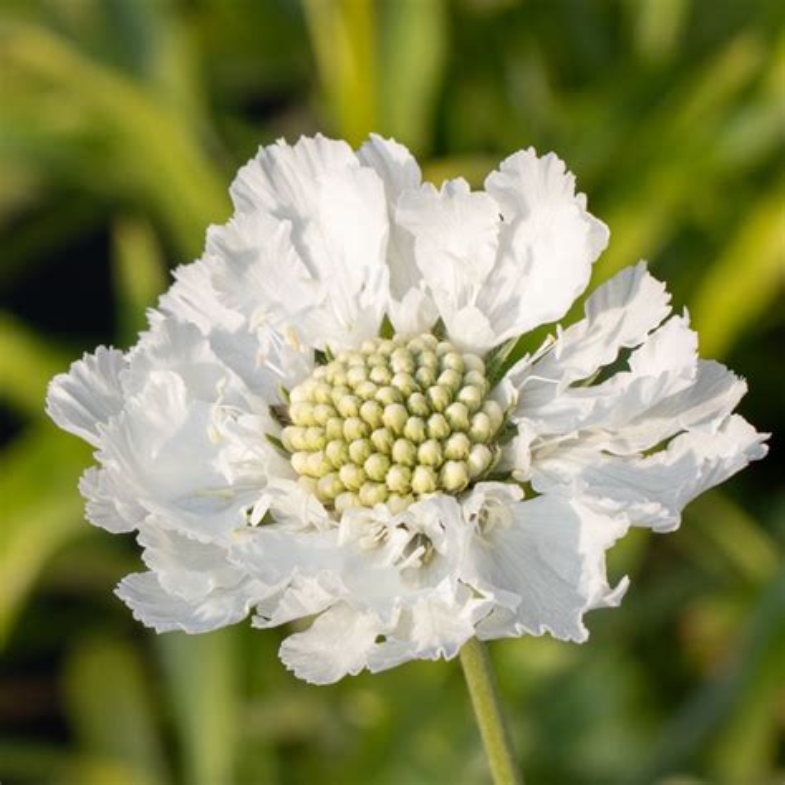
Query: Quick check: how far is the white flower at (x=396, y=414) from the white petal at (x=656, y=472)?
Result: about 0.026 m
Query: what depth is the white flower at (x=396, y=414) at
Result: about 0.233 m
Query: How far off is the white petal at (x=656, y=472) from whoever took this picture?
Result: about 0.226 m
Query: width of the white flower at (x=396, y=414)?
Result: about 0.066 m
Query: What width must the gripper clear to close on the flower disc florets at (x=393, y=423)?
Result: about 0.021 m
